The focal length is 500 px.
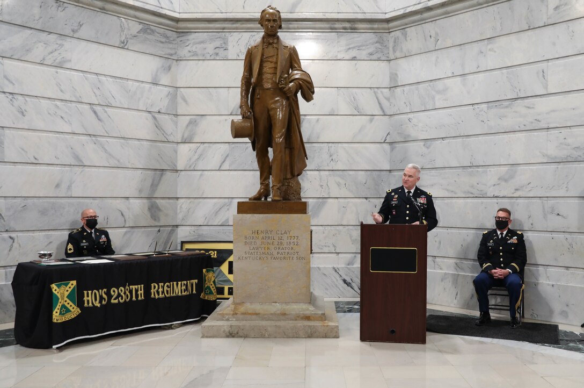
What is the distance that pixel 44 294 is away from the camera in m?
5.04

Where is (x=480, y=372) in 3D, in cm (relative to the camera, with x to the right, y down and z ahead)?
(169, 159, 443)

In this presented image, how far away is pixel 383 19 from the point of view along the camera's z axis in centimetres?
844

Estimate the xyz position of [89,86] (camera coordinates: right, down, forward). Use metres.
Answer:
(-3.10, -1.65, 7.60)

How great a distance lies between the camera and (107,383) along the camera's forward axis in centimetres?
412

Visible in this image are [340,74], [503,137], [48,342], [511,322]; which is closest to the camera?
[48,342]

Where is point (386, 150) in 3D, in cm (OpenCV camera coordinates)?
(165, -76, 862)

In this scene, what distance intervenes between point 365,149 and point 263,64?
315 centimetres

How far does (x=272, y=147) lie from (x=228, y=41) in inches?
134

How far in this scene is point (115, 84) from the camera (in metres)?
7.92

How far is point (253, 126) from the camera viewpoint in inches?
237

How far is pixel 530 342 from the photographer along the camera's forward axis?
547cm

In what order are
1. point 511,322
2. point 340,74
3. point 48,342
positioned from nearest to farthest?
point 48,342 < point 511,322 < point 340,74

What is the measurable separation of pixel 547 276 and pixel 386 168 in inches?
120

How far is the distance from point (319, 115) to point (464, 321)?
161 inches

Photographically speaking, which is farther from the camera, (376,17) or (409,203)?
(376,17)

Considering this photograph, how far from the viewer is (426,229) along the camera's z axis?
17.0ft

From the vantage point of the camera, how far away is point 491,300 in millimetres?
7137

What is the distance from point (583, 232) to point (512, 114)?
1893 mm

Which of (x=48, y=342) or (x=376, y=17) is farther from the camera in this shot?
(x=376, y=17)

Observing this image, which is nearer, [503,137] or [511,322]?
[511,322]

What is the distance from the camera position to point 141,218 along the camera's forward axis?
8.20m

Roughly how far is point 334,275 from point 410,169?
2.90m
